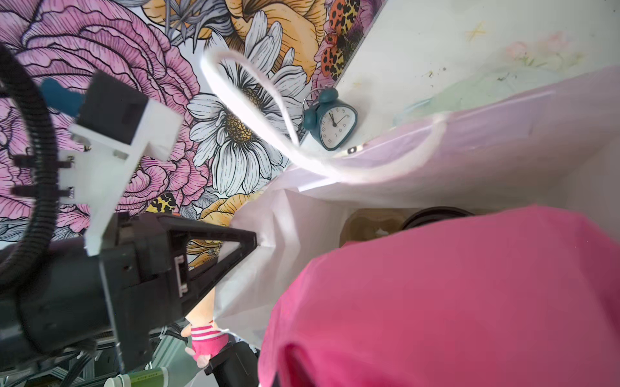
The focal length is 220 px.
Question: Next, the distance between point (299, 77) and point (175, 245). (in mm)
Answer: 440 mm.

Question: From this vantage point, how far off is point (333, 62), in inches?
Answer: 19.8 in.

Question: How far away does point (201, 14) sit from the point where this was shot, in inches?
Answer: 12.9 in.

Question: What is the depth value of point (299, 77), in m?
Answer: 0.475 m.

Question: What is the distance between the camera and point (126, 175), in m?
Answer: 0.123 m.

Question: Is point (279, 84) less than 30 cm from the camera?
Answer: No.

